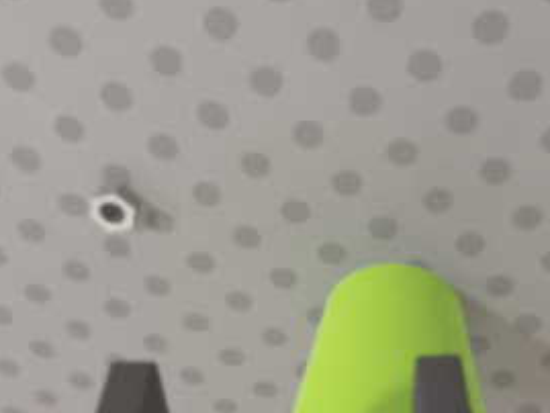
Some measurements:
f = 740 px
[request] How far apart are the point at [322, 64] and the point at [64, 195] in real space, point to point?
A) 44 mm
B) 95 mm
[reply] B)
[request] How far apart are the point at [293, 250] and the nut at pixel [111, 215] in real space, point to point?
A) 35 mm
B) 58 mm
[reply] B)
[request] How far apart are the point at [483, 185] and the point at [29, 283] in real space, point to point?
A) 330 mm
B) 689 mm
C) 158 mm
[reply] C)
[request] How far apart are the point at [107, 317] and the point at [389, 156] in real space, point to point?
A) 189 mm
B) 121 mm
[reply] B)
[request] What is the distance between the camera and the nut at pixel [111, 215]?
A) 139 mm
B) 241 mm
[reply] B)
[request] Say the depth of the point at [293, 250].
A) 241 mm
B) 491 mm
[reply] A)
[request] what depth is the point at [322, 64] at
A) 94 mm
B) 437 mm
C) 203 mm
[reply] C)
[request] Guess how far the point at [389, 156] is from the lens.
A) 622 mm
B) 366 mm
C) 216 mm
D) 1057 mm
[reply] C)
